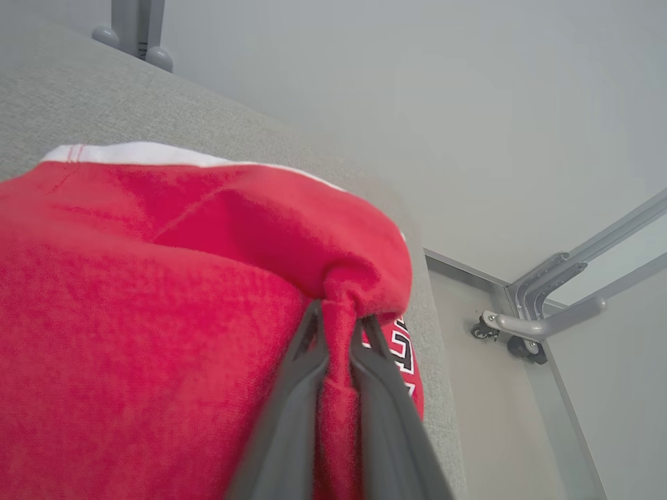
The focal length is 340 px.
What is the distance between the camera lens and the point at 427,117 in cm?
62.2

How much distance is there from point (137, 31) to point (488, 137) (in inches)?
23.97

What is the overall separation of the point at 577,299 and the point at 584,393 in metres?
0.252

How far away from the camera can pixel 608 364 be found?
670mm

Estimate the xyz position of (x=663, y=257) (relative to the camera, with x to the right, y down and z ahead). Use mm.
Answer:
(665, 14, 673)

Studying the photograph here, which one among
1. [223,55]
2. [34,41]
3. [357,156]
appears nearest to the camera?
[34,41]

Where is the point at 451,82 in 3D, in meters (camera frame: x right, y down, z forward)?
(0.191, -0.272, 0.577)

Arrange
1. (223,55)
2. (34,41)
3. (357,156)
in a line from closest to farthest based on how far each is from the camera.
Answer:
(34,41) → (223,55) → (357,156)

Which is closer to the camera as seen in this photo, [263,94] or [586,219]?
[263,94]

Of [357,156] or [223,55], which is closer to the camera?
[223,55]

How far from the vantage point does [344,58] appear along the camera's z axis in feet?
1.826

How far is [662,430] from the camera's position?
54.1cm

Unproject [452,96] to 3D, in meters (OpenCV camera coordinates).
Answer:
(0.198, -0.258, 0.592)

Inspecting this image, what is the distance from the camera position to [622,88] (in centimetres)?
57.0

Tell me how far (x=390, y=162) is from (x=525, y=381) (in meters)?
0.617

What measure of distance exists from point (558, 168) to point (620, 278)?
290 mm

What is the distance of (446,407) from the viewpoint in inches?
8.70

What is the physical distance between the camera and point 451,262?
35.35 inches

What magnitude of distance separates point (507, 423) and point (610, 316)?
319 mm

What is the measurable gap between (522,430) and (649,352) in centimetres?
28.7

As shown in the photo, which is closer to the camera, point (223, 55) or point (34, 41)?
point (34, 41)

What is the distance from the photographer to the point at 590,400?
66.7 centimetres

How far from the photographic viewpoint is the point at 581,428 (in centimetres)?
65.4
